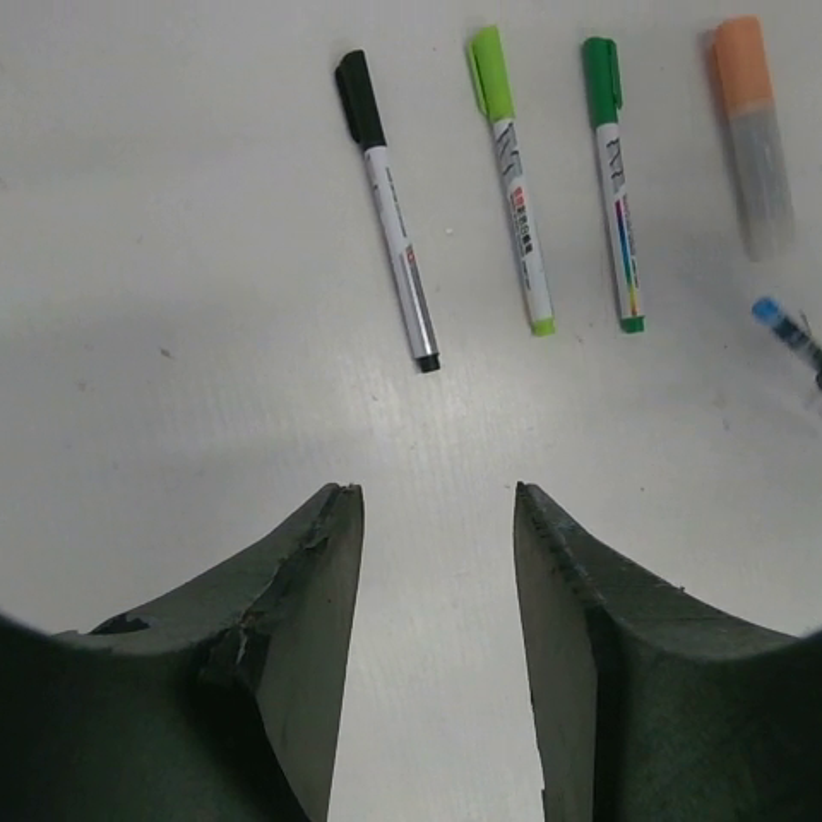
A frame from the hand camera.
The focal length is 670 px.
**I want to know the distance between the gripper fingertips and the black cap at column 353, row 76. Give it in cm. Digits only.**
21.7

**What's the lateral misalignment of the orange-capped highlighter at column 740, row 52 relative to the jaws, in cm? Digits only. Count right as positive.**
14.5

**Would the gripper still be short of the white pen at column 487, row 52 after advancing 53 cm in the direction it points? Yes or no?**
No

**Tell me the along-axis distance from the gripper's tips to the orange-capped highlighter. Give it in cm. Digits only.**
26.5

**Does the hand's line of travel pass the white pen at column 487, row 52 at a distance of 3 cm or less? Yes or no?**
Yes

